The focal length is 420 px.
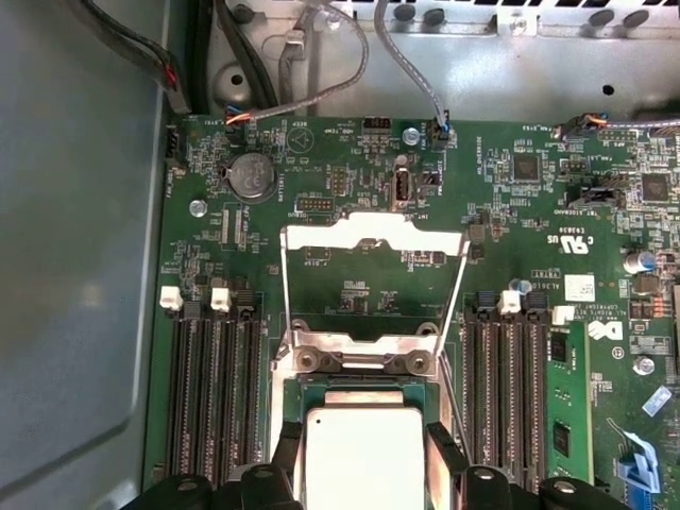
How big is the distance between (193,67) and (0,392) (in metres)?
0.17

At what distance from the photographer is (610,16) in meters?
0.21

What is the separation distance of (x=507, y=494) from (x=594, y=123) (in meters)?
0.15

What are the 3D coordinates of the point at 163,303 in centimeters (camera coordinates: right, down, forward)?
(-7.0, 1.7, 16.5)

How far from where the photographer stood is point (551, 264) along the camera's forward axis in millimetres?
183

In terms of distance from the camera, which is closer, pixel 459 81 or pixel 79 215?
pixel 79 215

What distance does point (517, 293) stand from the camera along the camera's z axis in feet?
0.54

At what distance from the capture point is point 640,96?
20.6 cm

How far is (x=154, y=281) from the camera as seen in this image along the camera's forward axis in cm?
18.3

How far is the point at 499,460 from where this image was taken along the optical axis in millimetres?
172

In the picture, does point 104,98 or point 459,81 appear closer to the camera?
point 104,98

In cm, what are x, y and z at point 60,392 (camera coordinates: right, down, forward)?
(-8.5, 4.0, 12.6)

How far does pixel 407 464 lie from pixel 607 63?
21.2 cm

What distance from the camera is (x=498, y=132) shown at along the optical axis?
0.19 m

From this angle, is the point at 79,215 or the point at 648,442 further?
the point at 648,442

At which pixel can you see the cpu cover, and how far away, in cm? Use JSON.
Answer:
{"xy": [372, 233], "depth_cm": 13.5}

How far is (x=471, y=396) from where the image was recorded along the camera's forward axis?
17.5 cm

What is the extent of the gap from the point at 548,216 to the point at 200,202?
15.5cm
